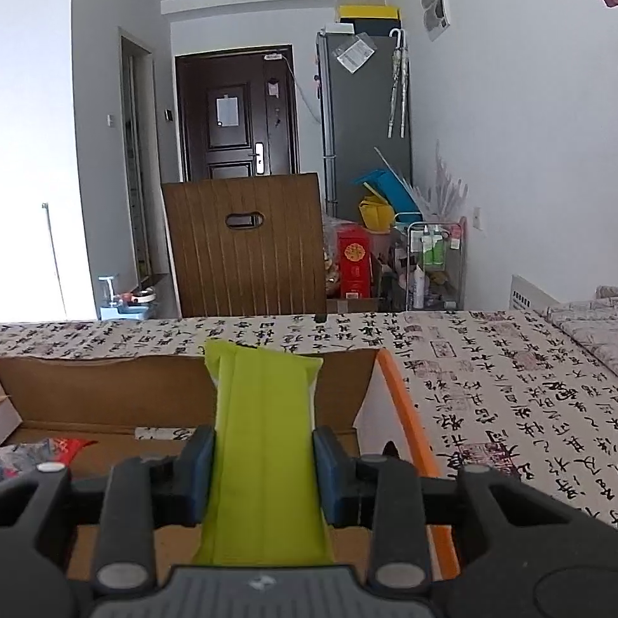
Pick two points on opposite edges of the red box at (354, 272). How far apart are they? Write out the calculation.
Physical span: about 28.5 cm
Edges: (352, 226), (356, 298)
Span in pixels = sqrt((356 - 352)^2 + (298 - 226)^2) = 72 px
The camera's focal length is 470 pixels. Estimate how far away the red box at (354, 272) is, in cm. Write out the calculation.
Distance from the camera = focal length * physical span / span in pixels = 470 * 28.5 / 72 = 186.0 cm
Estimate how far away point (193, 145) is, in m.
4.46
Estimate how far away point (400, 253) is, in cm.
205.3
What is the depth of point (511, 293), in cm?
138.0
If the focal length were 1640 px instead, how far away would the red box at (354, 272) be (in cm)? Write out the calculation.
Distance from the camera = focal length * physical span / span in pixels = 1640 * 28.5 / 72 = 649.2 cm
